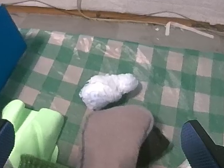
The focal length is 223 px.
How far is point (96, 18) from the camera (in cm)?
104.7
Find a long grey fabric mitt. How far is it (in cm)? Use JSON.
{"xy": [110, 160], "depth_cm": 24.8}
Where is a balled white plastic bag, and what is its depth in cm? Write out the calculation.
Location: (109, 90)
Edges: (82, 100), (133, 75)
Apparent span = √((133 − 82)² + (100 − 75)²) = 57 px
True span ≈ 9.1 cm
Depth = focal length × true span ÷ apparent span = 223 × 9.1 ÷ 57 = 35.6 cm
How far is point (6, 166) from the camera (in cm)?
29.6
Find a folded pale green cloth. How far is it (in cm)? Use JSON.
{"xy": [34, 131], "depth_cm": 31.8}
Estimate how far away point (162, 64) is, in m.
0.39
